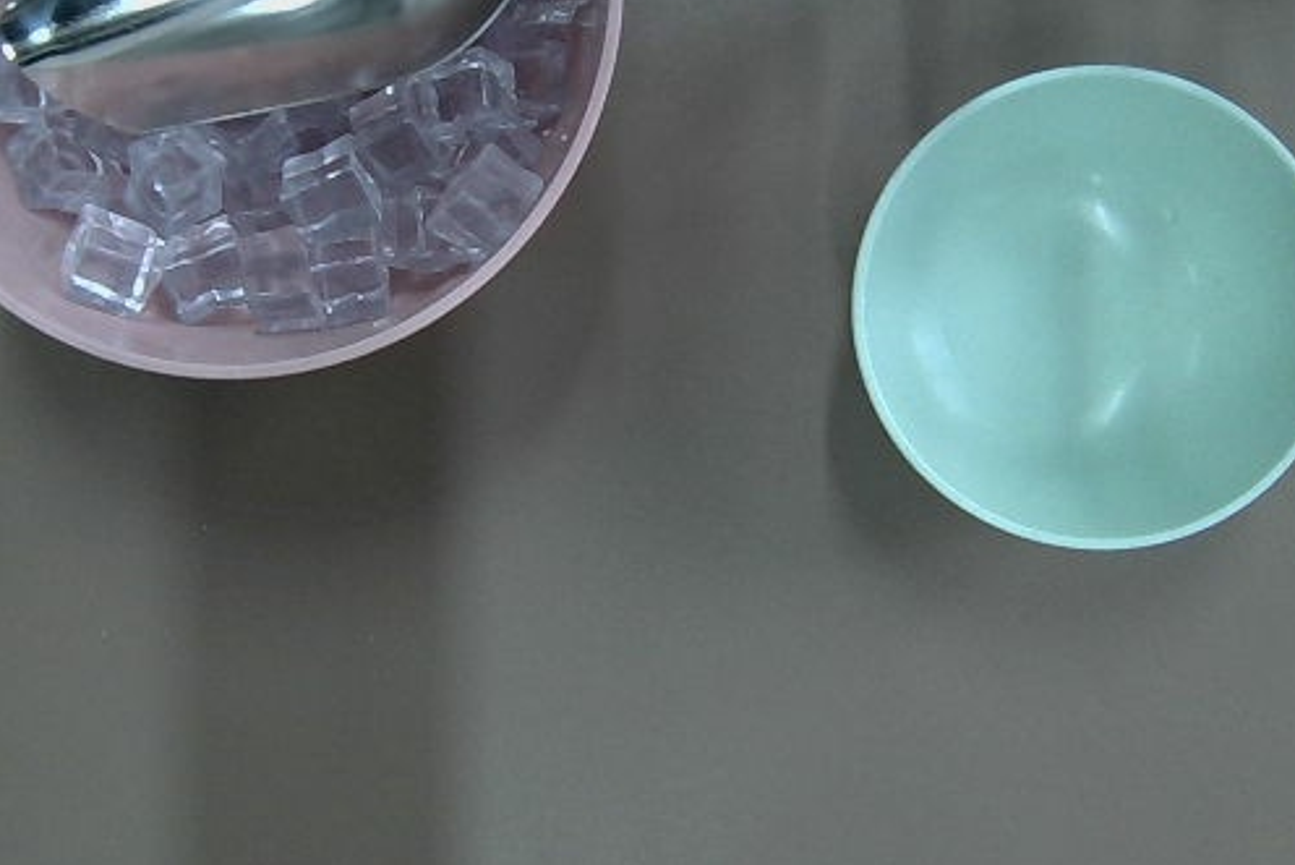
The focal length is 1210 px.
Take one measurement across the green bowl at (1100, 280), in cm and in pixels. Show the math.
True size ~ 13.6 cm
Edge pixels: (1100, 66), (1100, 547)
Size in pixels = 547 - 66 = 481 px
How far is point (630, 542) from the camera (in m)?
0.40
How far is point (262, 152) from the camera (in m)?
0.35
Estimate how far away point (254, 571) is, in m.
0.40
